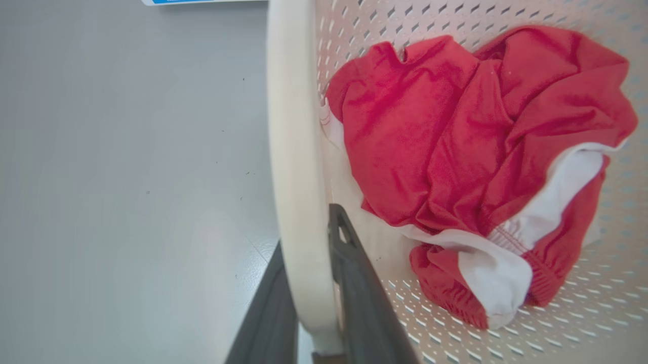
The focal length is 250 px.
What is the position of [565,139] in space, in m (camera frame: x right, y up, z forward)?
(0.144, 0.031, 0.139)

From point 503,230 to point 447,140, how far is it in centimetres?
7.5

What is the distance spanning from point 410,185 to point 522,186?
0.071m

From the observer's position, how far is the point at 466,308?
0.462ft

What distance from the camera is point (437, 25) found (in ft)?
0.588

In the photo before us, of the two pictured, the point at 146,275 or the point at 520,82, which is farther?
the point at 146,275

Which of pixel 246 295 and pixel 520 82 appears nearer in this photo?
pixel 520 82

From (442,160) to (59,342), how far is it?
35.3 centimetres

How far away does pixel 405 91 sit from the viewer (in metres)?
0.198

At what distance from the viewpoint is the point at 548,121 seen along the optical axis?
0.151 meters

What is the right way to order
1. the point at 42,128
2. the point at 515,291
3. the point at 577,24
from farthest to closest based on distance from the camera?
the point at 42,128 → the point at 577,24 → the point at 515,291

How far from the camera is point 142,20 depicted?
0.211 meters

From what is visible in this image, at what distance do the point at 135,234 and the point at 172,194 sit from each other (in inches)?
1.80

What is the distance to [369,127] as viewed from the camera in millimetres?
200

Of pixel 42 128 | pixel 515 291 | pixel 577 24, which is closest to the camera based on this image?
pixel 515 291

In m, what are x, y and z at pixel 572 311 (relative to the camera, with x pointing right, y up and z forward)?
(0.160, -0.076, 0.147)

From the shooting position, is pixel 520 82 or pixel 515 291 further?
pixel 520 82

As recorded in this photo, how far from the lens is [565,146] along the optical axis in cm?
13.7

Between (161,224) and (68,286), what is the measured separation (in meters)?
0.095

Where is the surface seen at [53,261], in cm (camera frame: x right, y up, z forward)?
(-22.6, -5.9, 19.9)

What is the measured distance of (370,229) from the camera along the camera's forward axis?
20.4 cm

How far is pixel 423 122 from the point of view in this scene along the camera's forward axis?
0.196 meters

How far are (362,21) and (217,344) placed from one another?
27.8cm
